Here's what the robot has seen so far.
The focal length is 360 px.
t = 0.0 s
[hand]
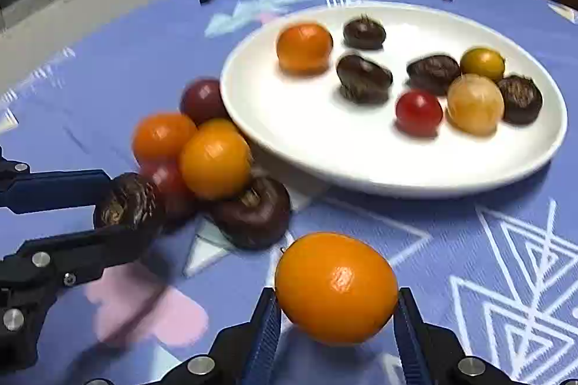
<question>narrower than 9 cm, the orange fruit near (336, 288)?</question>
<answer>yes</answer>
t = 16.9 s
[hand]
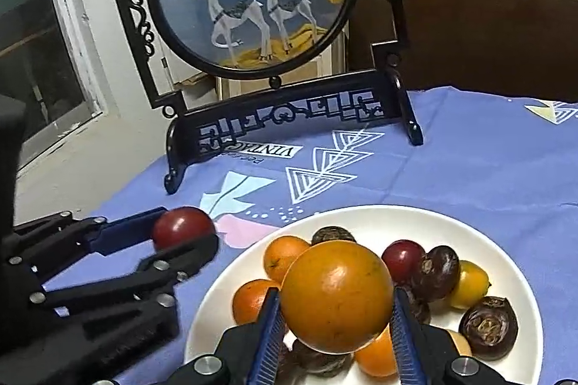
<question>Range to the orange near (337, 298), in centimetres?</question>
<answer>10.1</answer>
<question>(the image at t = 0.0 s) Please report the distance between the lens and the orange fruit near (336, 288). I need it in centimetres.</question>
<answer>10.2</answer>
